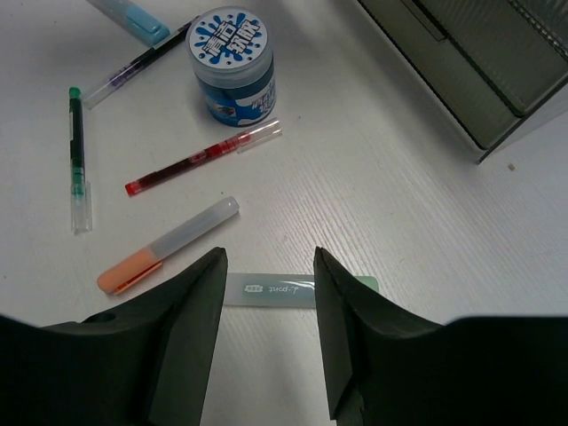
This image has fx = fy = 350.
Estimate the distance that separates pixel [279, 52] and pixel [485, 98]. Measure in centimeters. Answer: Approximately 18.9 centimeters.
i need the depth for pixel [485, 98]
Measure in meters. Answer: Approximately 0.258 meters.
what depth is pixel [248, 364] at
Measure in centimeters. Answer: Approximately 24.8 centimeters.
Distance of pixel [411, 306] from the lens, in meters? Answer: Approximately 0.259 meters.
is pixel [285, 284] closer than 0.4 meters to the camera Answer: Yep.
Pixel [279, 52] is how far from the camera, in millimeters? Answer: Approximately 338 millimeters.
